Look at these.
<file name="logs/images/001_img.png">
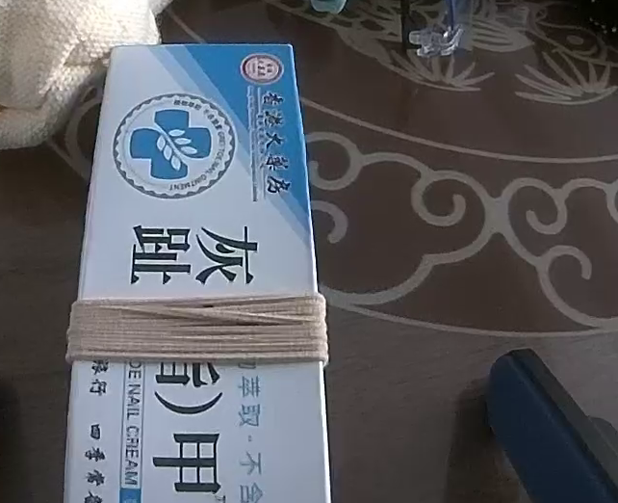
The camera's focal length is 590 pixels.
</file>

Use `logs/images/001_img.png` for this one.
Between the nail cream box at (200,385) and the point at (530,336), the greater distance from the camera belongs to the point at (530,336).
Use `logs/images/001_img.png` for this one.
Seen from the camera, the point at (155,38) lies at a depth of 0.14 metres.
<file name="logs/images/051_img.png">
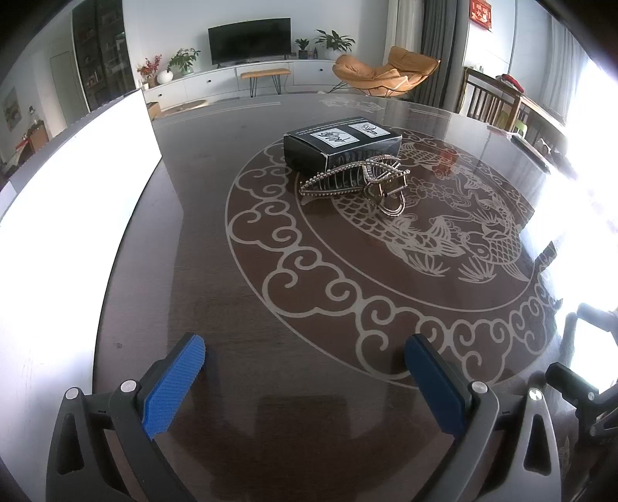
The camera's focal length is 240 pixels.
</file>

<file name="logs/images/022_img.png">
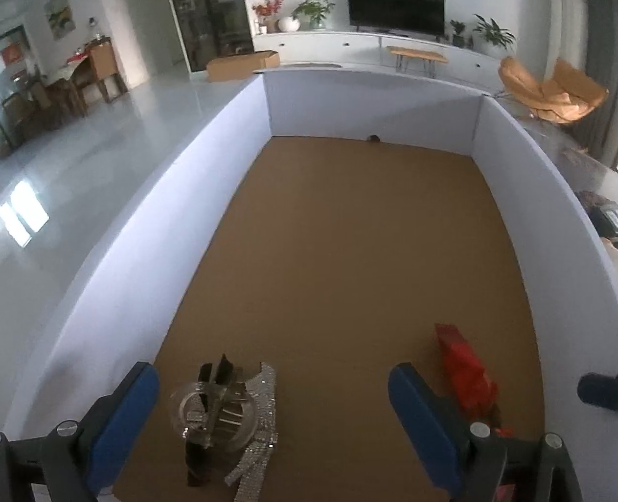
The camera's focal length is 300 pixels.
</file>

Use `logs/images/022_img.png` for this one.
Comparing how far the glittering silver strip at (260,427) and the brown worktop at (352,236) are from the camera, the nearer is the glittering silver strip.
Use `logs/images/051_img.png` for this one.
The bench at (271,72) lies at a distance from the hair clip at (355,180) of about 2.47 metres.
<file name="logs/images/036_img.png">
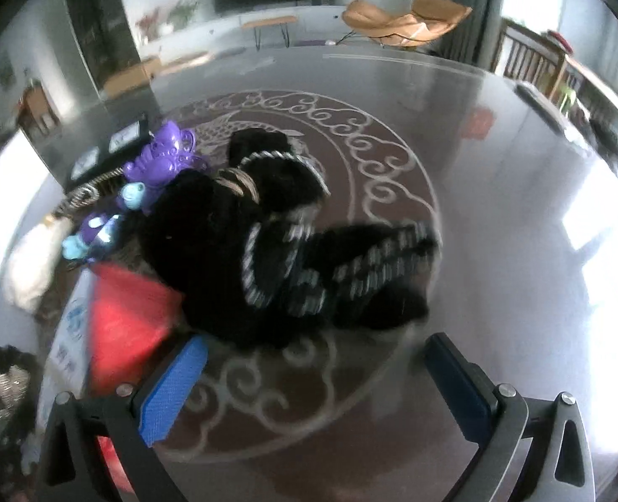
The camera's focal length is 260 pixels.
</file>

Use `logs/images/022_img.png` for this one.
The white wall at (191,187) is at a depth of 0.24 metres.
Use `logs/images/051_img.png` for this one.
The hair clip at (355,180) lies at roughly 0.18 metres from the camera.
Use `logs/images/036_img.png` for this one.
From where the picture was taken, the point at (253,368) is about 0.10 metres away.
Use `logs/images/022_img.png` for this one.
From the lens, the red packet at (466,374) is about 0.17 metres away.
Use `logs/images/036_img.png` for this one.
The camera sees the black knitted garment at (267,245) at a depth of 0.09 metres.
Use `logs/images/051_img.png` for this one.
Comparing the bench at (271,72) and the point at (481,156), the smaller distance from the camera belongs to the point at (481,156).
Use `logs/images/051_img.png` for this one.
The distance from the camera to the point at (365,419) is 0.09 metres.
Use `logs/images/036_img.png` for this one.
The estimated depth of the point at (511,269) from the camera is 0.12 metres.
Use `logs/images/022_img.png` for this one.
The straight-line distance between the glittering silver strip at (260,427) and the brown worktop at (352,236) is 0.18 metres.
